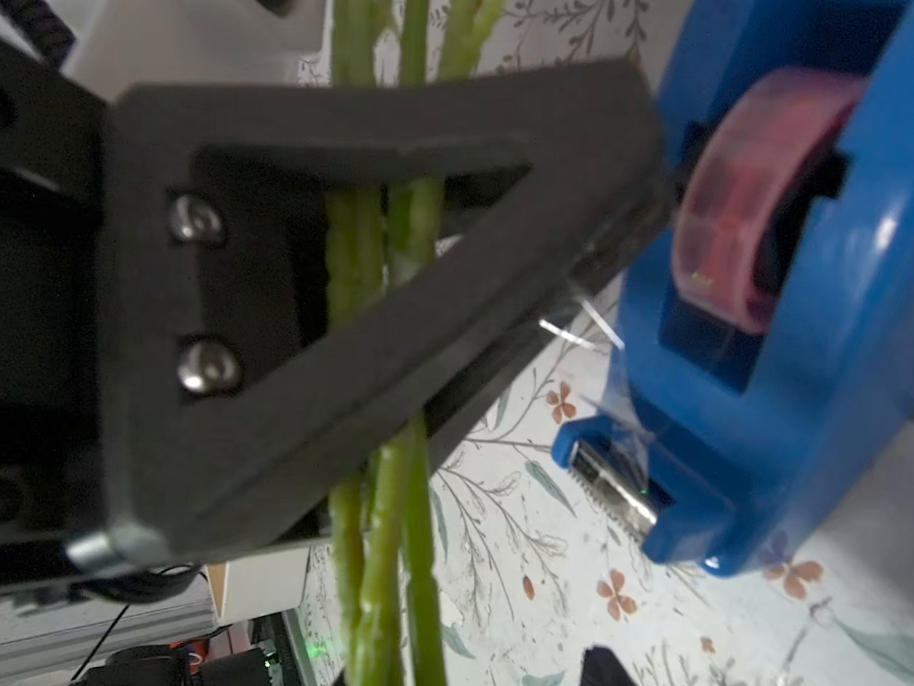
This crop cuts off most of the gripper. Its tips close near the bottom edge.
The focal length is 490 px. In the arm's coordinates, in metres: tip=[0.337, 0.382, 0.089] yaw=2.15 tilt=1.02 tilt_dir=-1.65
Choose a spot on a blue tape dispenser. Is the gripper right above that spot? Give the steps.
Blue tape dispenser: pixel (886, 349)
Spot straight below the gripper: (686, 607)
Error right in the image ≈ 0.056 m
Error up in the image ≈ 0.057 m
Image right, in the arm's axes = (cos(yaw), sin(yaw)) = (cos(2.15), sin(2.15)) = (-0.547, 0.837)
Image up, in the arm's axes = (-sin(yaw), cos(yaw)) = (-0.837, -0.547)
Move = error right × image right + error up × image up = 0.056 × (-0.547, 0.837) + 0.057 × (-0.837, -0.547) = (-0.078, 0.016) m
Goal = tip + move = (0.337, 0.382) + (-0.078, 0.016) = (0.259, 0.398) m
Length of the move = √((-0.078)² + 0.016²) = 0.080 m
Lined up (within 0.02 m)? 0.080 ≥ 0.02, so no
